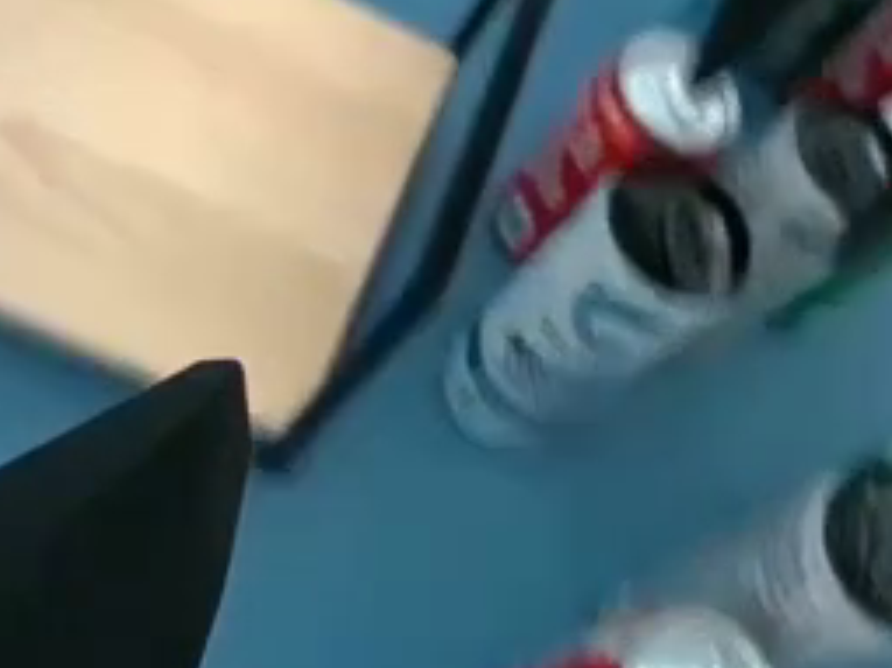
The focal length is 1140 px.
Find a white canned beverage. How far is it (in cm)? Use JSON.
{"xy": [631, 285], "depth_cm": 36.9}
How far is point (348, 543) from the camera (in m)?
0.445
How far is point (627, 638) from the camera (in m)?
0.349
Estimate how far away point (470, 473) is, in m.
0.481
